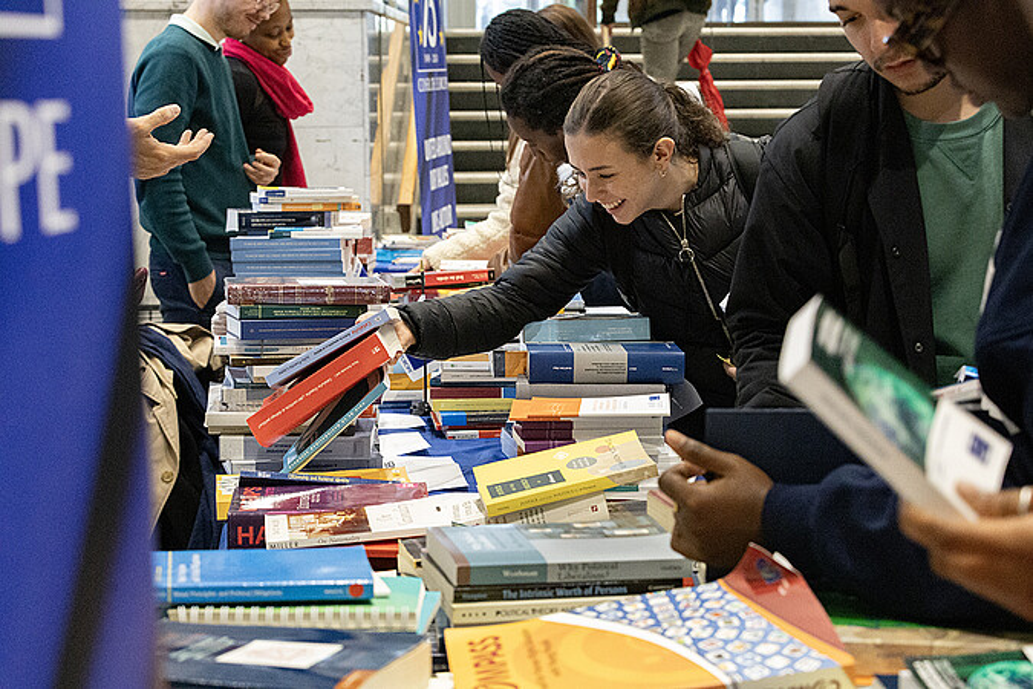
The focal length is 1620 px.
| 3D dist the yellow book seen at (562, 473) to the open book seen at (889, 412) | 0.92 m. |
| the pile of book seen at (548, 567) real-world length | 0.27 m. |
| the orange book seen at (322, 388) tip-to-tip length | 0.24 m. |
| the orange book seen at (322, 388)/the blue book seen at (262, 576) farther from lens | The orange book. |
